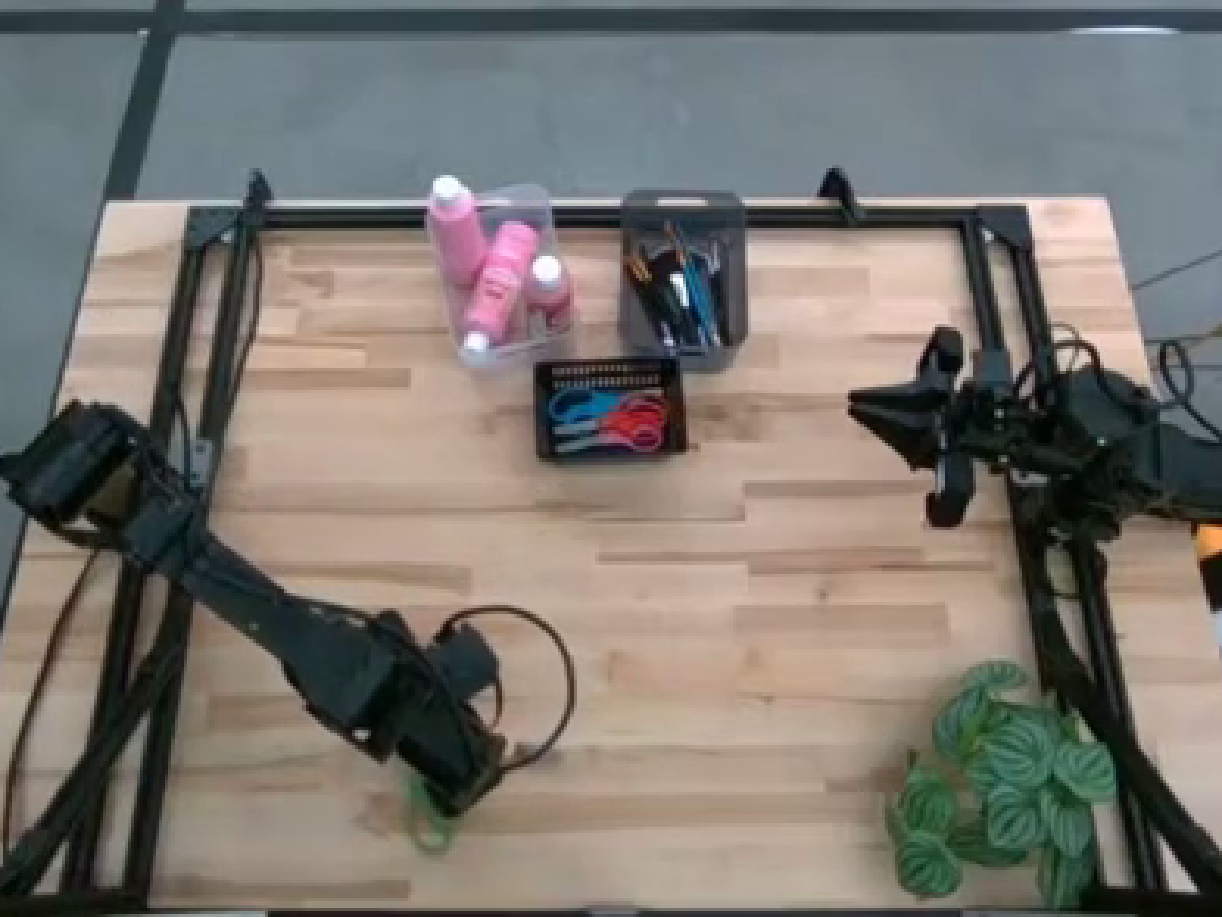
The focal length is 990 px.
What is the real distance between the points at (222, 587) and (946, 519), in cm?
56.9
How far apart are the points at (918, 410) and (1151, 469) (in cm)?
19.4
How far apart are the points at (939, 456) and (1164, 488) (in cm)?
18.9
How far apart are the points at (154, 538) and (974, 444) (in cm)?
65.1
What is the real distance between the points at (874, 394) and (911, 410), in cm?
4.3
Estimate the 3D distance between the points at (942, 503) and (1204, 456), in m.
0.243
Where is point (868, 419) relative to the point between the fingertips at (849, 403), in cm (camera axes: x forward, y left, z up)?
-1.2, -1.3, -1.3
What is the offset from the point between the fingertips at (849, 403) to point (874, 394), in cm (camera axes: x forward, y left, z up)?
-0.2, -2.2, 0.8
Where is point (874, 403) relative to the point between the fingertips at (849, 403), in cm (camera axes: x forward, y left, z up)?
0.7, -2.4, 0.0
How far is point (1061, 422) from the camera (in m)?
0.811
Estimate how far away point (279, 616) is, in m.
0.686
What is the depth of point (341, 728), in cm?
71.5
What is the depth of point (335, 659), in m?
0.705
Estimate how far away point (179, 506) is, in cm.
64.9
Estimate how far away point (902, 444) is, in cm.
87.5
